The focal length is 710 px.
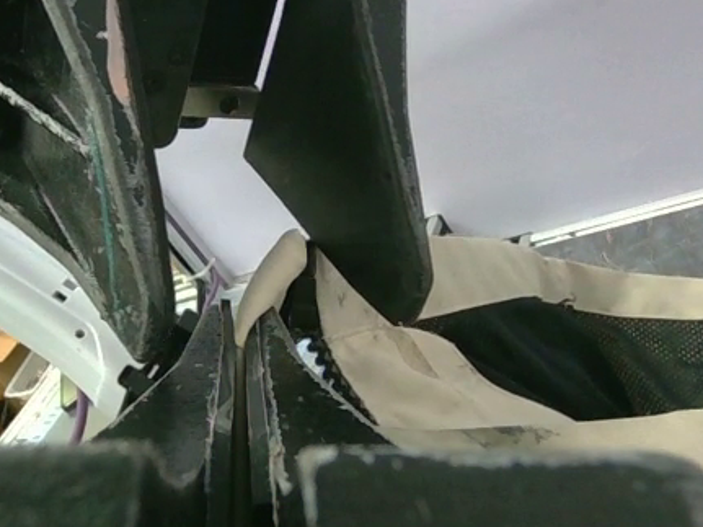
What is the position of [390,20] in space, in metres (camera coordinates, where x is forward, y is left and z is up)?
(0.152, -0.008, 0.052)

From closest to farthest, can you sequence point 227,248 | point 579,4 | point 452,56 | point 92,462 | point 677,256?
point 92,462 → point 677,256 → point 579,4 → point 452,56 → point 227,248

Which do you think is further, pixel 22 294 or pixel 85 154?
pixel 22 294

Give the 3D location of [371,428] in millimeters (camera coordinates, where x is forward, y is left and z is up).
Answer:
(82, -2, -19)

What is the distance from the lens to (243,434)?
3.30 inches

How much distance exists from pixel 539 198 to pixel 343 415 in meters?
0.584

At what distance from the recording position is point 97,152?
0.383 feet

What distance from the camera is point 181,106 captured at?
0.168m

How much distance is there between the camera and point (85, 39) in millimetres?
110

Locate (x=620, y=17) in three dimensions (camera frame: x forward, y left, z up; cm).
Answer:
(52.4, -18.8, 17.5)

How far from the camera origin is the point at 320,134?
0.542 feet

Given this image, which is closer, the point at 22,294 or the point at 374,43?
the point at 374,43

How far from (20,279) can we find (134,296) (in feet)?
1.091

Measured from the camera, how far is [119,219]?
0.113 m

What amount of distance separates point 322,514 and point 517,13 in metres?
0.562

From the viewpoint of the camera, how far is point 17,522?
31mm

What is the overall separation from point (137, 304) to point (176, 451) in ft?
0.146

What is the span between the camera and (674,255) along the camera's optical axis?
48.2 cm

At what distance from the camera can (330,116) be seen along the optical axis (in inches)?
6.36

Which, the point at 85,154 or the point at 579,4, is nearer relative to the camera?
the point at 85,154

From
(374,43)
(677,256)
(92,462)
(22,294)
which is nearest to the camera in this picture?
(92,462)

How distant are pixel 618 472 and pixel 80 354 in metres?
0.408

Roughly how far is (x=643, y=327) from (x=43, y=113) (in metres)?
0.372
